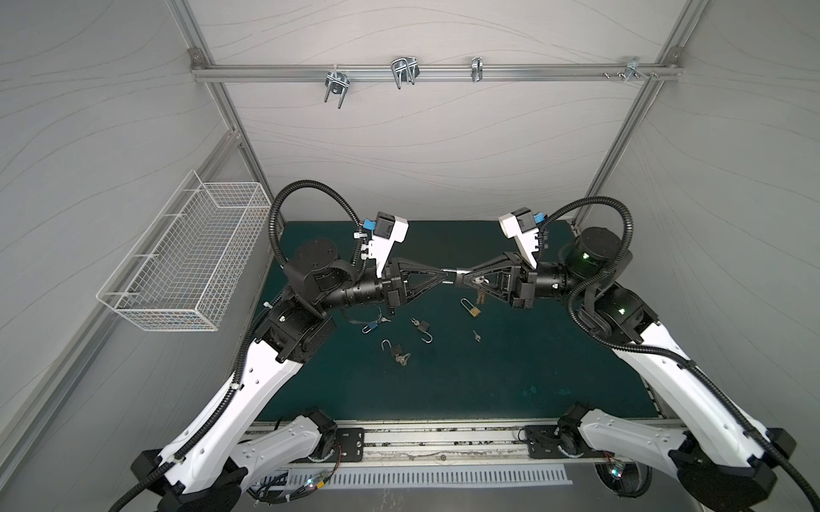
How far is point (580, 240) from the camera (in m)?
0.437
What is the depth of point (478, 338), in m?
0.928
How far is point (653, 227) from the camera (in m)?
0.876
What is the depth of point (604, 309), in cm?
45.1
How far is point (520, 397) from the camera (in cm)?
83.0
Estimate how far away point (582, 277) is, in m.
0.460
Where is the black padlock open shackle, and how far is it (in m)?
(424, 325), 0.950 m
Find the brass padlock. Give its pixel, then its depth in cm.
(474, 311), 97.8 cm
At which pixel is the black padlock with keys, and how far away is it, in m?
(402, 358), 0.885 m
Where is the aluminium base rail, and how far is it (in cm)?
(534, 435), 76.8 cm
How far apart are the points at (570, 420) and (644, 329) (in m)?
0.340
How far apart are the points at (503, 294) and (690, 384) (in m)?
0.260
